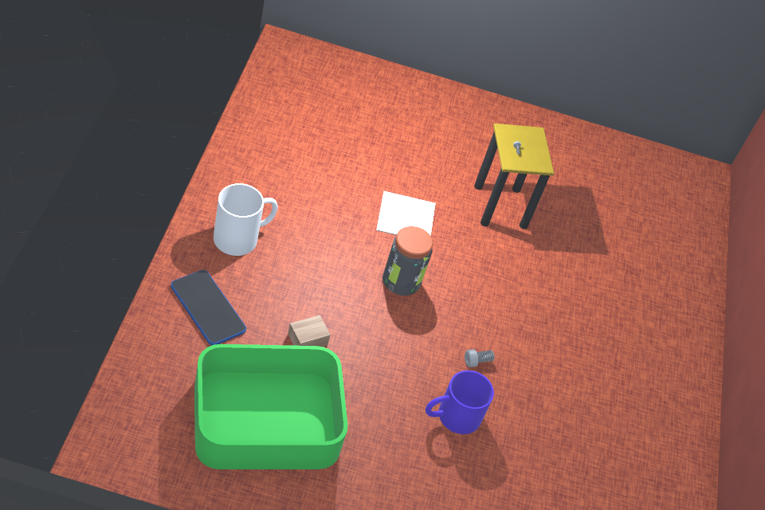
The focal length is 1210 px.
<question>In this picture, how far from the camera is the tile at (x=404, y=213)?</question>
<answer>2.34 metres.</answer>
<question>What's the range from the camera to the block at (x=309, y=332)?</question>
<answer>2.08 metres.</answer>
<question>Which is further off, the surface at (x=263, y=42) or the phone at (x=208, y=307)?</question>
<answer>The surface at (x=263, y=42).</answer>
